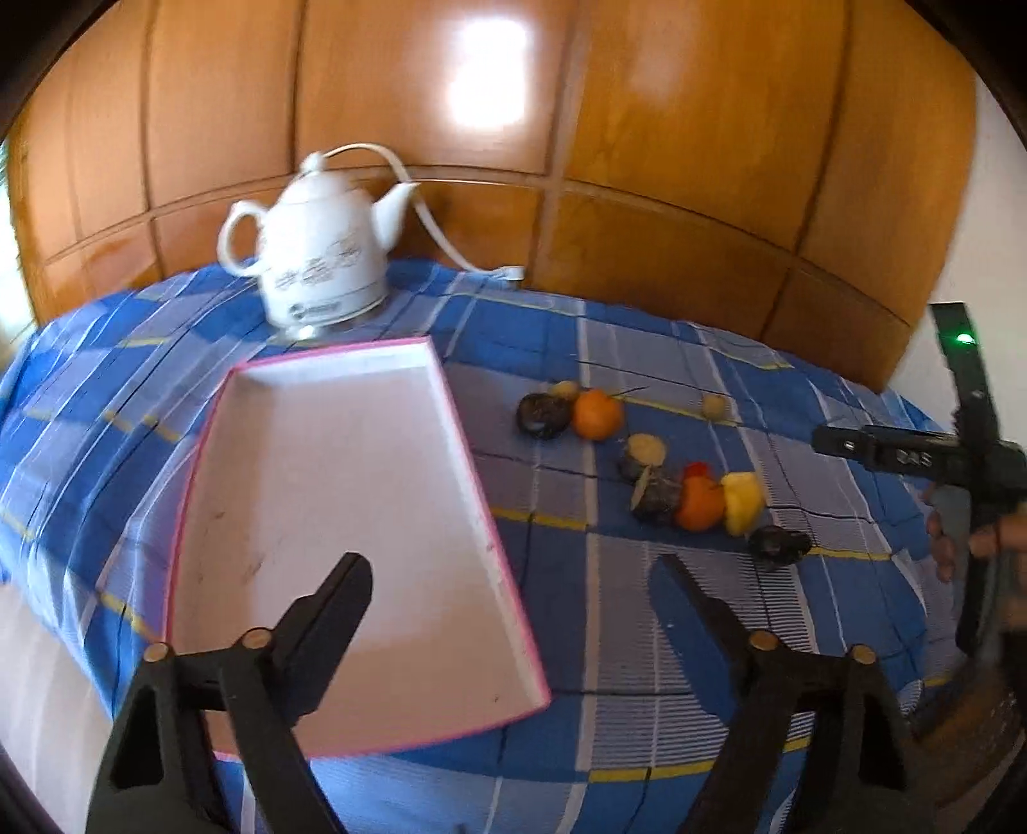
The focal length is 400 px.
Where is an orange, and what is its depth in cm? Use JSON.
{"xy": [598, 414], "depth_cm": 30.1}
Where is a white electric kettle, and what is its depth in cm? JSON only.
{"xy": [318, 257], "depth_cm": 32.4}
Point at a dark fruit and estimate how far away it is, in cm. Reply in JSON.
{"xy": [778, 546], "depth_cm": 22.4}
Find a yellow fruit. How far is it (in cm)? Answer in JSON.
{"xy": [742, 502], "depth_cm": 24.2}
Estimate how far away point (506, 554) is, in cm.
23.1
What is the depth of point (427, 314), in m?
0.434
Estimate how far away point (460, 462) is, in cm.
25.1
